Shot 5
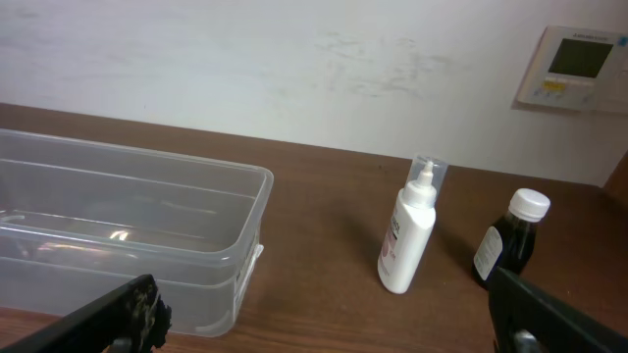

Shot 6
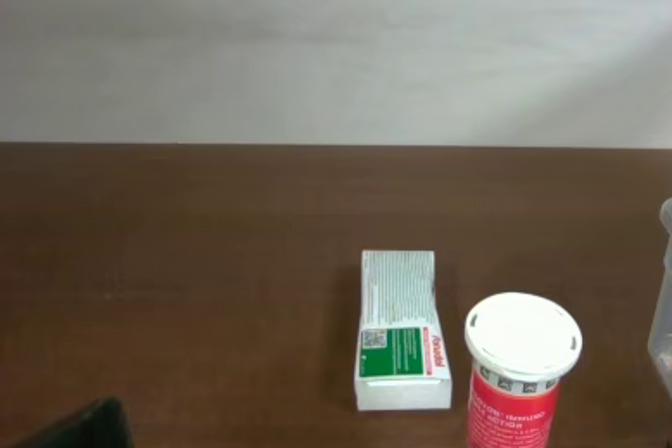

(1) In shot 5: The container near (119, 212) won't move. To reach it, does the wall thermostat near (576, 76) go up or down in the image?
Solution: Down
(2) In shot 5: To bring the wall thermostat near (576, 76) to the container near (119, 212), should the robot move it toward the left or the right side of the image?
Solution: Left
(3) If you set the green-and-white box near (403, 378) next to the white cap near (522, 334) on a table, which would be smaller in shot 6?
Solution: The white cap
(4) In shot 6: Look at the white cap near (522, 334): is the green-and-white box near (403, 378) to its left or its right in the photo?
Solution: Left
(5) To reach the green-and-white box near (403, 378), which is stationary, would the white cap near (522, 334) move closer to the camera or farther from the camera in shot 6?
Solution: Farther
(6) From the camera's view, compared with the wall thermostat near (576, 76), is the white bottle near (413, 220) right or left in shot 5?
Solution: Left
